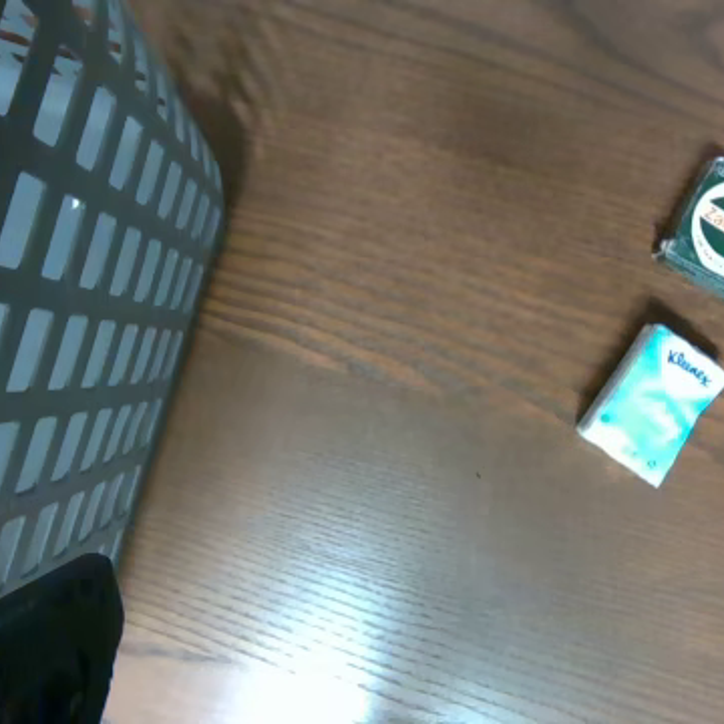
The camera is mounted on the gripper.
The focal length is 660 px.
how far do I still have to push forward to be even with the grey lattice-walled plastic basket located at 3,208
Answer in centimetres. ~10 centimetres
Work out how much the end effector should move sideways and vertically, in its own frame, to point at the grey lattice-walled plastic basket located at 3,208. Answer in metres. left 0.11 metres / up 0.03 metres
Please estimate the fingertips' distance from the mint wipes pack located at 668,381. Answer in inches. ~11 inches
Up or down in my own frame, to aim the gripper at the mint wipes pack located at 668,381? down
